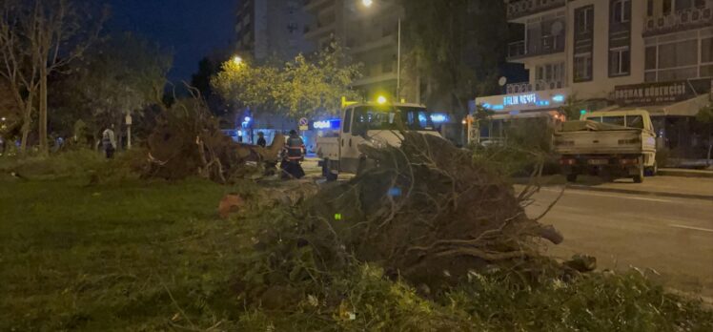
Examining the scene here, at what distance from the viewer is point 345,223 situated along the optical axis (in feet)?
19.1

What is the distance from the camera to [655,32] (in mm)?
30750

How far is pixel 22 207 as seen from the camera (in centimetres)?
1199

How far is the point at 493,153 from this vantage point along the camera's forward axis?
22.6 feet

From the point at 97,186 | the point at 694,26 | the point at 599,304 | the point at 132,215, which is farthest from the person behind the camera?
the point at 694,26

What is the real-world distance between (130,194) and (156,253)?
23.1ft

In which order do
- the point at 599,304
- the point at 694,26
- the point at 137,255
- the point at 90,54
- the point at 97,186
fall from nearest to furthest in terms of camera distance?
the point at 599,304 < the point at 137,255 < the point at 97,186 < the point at 694,26 < the point at 90,54

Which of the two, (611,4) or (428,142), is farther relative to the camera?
(611,4)

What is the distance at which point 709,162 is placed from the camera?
86.8ft

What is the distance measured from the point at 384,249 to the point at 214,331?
1.69 meters

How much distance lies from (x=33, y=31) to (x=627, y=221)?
2735cm

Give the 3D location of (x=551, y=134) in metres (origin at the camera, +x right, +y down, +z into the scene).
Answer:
(6.00, -0.98, 20.12)

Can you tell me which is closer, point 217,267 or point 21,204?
point 217,267

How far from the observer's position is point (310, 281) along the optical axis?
5.27 meters

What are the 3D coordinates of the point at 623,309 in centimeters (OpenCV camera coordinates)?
(194, 104, 475)

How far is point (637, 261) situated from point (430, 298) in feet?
12.4

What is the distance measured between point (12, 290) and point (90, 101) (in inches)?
1663

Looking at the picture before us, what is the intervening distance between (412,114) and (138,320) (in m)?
11.6

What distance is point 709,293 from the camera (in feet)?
20.9

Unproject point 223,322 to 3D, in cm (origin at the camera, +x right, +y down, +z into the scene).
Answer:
(-97, 114, 477)

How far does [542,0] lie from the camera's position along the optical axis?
3753cm

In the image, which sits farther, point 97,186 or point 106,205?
point 97,186

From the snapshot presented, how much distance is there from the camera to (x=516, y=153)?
707cm
